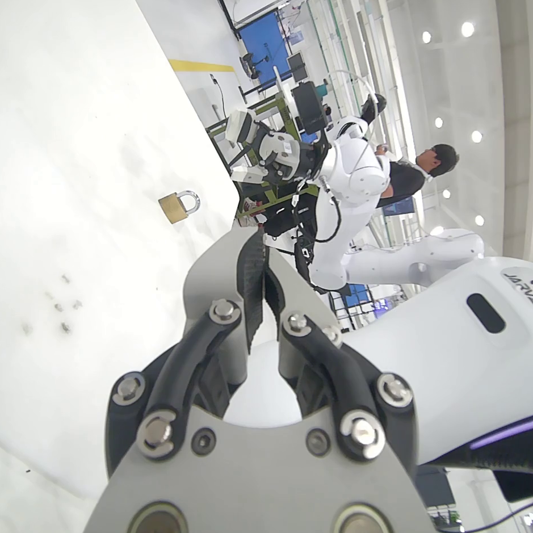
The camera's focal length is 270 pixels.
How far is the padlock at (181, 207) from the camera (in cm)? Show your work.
Physical size ≈ 4.4 cm
Edge pixels: (175, 192), (186, 218)
Apparent size = √((186 − 175)² + (218 − 192)²) = 28 px
Distance from the camera = focal length × physical size / apparent size = 270 × 4.4 / 28 = 42.4 cm
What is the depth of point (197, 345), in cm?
8.0
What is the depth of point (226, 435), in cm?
6.0
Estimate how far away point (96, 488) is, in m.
0.212
